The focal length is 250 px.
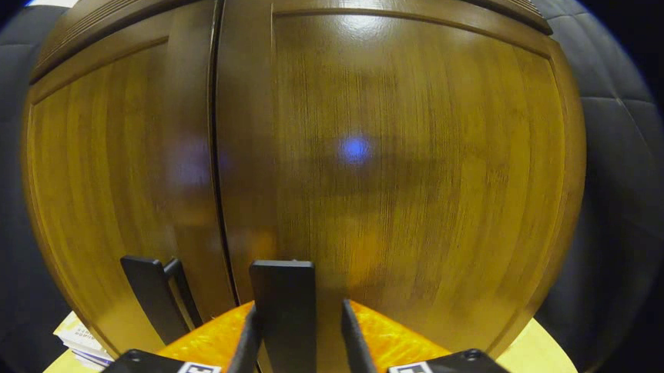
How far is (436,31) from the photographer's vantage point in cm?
10.7

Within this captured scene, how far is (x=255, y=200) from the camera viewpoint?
0.406 ft

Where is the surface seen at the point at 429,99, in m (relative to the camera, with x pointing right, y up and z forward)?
(0.052, 0.052, 0.117)

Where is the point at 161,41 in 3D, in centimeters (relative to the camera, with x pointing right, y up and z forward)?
(-10.1, 10.6, 10.0)

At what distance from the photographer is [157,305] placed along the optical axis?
0.338 ft

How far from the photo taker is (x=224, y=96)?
112 mm

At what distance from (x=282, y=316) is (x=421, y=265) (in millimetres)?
87

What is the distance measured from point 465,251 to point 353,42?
15.1 centimetres

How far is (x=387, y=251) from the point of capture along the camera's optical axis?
5.24 inches

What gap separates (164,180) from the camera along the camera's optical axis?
11.9 centimetres

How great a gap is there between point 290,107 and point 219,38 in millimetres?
65

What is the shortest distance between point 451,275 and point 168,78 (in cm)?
22.3

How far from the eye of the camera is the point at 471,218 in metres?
0.131

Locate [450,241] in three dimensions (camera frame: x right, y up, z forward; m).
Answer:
(0.072, -0.036, 0.134)

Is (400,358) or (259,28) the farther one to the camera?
(259,28)

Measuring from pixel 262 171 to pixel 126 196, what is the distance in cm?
9.8

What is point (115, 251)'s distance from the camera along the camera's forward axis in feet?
0.418

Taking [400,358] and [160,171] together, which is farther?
[160,171]

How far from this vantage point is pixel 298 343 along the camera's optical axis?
0.114 metres

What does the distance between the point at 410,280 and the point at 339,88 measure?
5.15 inches
